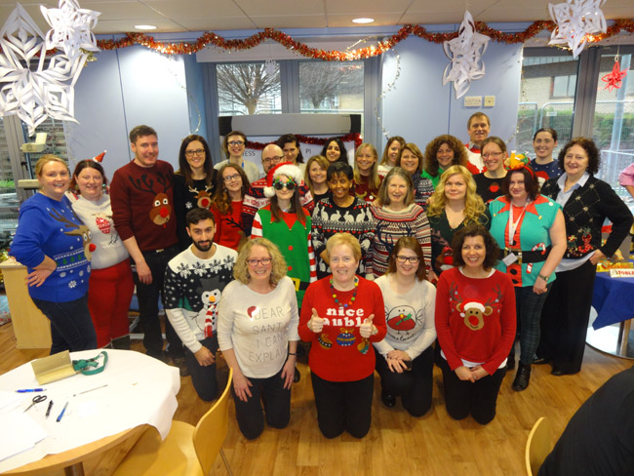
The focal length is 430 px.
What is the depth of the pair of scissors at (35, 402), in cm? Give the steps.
Edges: (24, 409), (47, 396)
Real size across the view ~ 11.2 cm
Size in the image = sqrt((47 - 24)**2 + (409 - 396)**2) = 26 px
Depth = focal length * real size / size in the image = 430 * 11.2 / 26 = 185.2 cm
